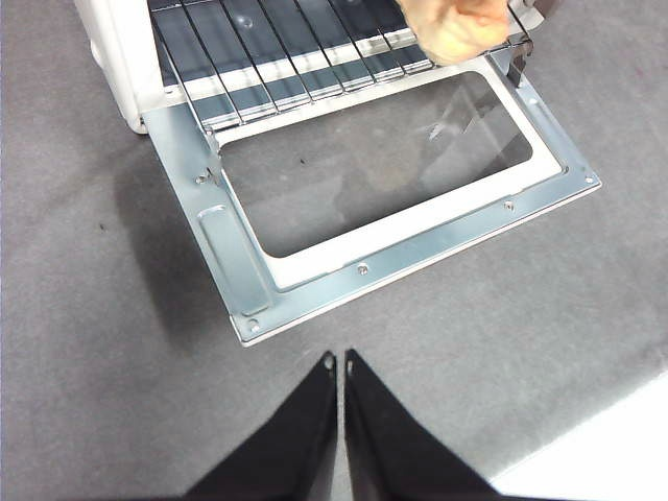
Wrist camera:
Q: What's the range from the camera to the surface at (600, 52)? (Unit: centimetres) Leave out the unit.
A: 49.0
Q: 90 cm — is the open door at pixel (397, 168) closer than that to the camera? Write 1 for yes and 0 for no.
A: 1
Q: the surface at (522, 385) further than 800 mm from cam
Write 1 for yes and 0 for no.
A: 0
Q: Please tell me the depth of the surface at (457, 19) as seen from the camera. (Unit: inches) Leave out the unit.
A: 12.0
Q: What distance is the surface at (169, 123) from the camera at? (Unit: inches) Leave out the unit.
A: 12.1
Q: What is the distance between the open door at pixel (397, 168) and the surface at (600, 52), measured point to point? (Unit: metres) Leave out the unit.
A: 0.283
